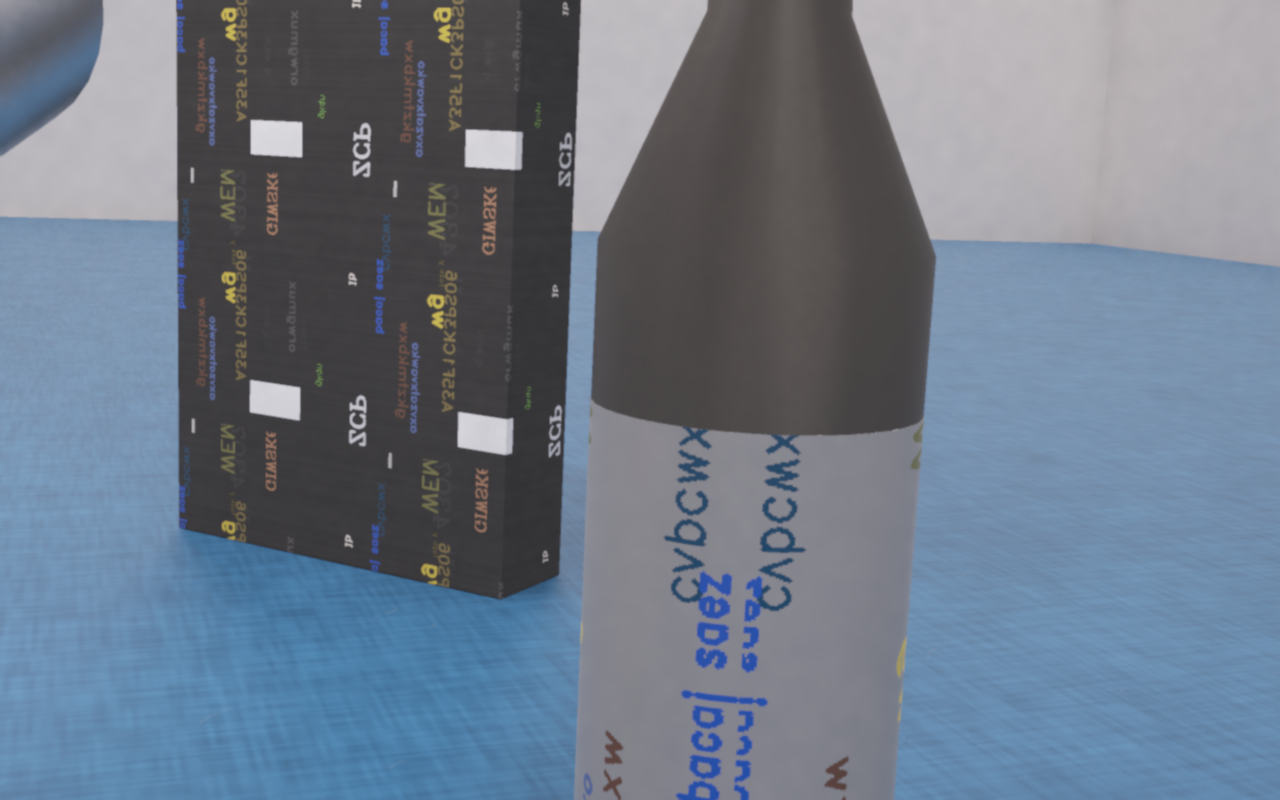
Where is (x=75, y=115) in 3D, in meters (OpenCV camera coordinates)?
(-1.170, -0.590, 3.122)

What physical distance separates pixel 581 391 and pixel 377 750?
0.77m

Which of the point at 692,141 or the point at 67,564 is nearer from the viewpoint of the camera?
the point at 692,141

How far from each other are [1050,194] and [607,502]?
3.86 meters

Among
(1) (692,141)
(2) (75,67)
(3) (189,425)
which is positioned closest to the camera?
(2) (75,67)

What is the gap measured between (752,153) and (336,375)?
443 mm

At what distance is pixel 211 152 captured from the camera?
737mm

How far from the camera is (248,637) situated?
2.034 feet

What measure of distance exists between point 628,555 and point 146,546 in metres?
0.49

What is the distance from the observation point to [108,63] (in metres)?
3.13

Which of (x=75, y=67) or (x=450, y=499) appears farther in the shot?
(x=450, y=499)

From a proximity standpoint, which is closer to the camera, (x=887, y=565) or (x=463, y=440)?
(x=887, y=565)

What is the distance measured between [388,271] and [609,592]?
15.41 inches

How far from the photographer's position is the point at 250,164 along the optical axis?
726mm

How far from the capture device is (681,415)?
31.2 centimetres

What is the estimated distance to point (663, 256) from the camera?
0.31 metres

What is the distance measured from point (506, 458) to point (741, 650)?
0.37 m

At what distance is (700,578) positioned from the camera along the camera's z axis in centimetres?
31.5

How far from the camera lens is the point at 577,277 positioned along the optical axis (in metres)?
2.33

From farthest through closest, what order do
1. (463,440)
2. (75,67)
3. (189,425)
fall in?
1. (189,425)
2. (463,440)
3. (75,67)

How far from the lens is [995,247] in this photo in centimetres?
366.4

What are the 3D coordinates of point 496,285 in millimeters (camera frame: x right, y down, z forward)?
(-63, -51, 665)

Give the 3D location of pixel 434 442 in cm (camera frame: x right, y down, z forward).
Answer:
(-9.4, 2.0, 69.2)
